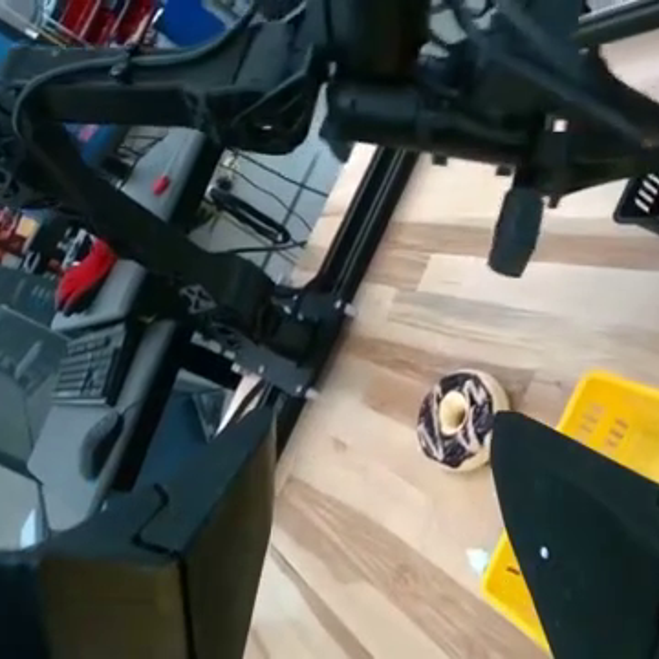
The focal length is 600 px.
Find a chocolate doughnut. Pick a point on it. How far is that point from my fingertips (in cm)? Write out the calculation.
Where the fingertips would meet: pixel (387, 433), depth ≈ 10.9 cm
Chocolate doughnut: pixel (462, 405), depth ≈ 47.2 cm
Ahead = object depth - fingertip depth = 47.2 - 10.9 = 36.3 cm
Right of the fingertips ≈ 9.4 cm
Down from the fingertips ≈ 4.0 cm
Distance = √(ahead² + right² + down²) = √(36.3² + 9.4² + 4.0²) = 37.7 cm
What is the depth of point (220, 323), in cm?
64.6
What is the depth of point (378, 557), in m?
0.515
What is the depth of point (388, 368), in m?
0.610
